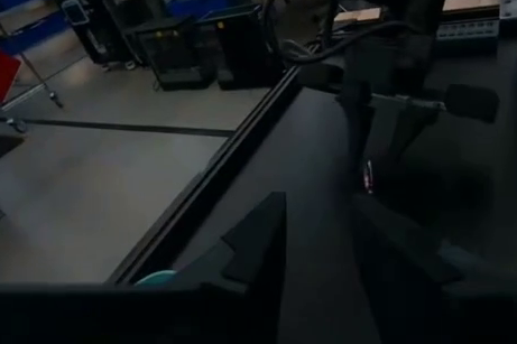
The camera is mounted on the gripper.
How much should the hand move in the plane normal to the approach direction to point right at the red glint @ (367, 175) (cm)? right: 7.6 and down: 10.2
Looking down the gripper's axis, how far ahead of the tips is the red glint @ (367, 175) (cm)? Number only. 24.7
